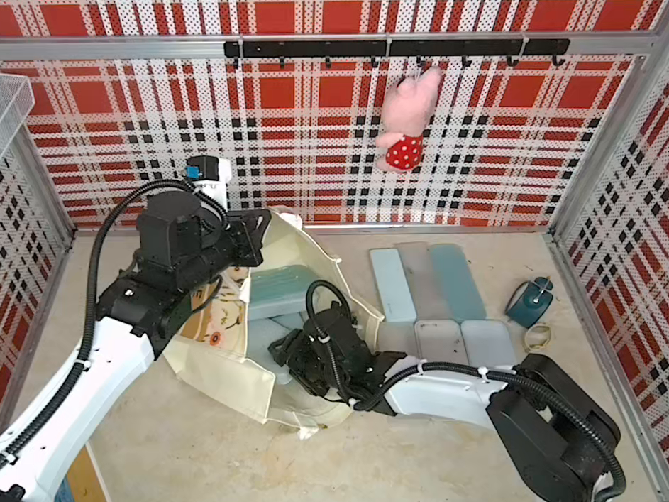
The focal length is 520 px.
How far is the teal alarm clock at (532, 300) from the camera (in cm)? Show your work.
Actual span ≈ 10.3 cm
Edge pixels: (512, 319), (551, 280)
Span in the image = sqrt((551 - 512)^2 + (319 - 280)^2) = 55 px
Depth = focal length * actual span / span in the image = 520 * 10.3 / 55 = 97.4 cm
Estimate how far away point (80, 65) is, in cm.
95.6
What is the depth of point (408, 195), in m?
1.242
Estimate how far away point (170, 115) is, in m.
1.051
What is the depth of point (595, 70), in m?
0.982
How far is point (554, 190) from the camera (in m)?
1.196
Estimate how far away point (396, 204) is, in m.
1.264
